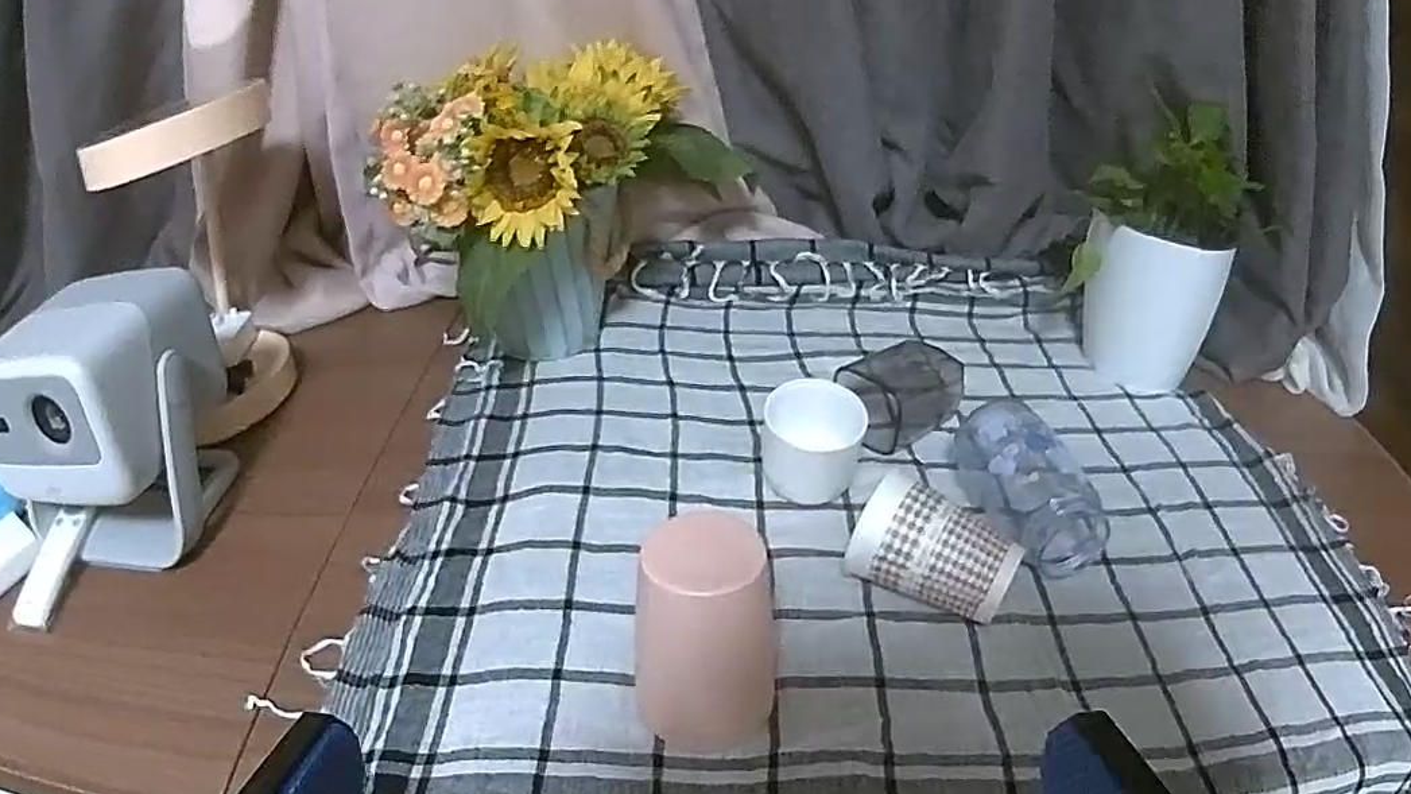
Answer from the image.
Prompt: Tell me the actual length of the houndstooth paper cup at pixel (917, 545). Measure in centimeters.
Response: 9.3 cm.

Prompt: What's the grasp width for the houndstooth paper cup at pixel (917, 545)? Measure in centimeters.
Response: 5.7 cm.

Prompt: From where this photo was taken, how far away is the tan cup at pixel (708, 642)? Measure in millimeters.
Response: 363 mm.

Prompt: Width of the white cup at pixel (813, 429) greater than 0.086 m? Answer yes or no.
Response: No.

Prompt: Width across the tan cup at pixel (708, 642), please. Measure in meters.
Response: 0.063 m.

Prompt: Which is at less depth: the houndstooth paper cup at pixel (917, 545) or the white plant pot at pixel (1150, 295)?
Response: The houndstooth paper cup.

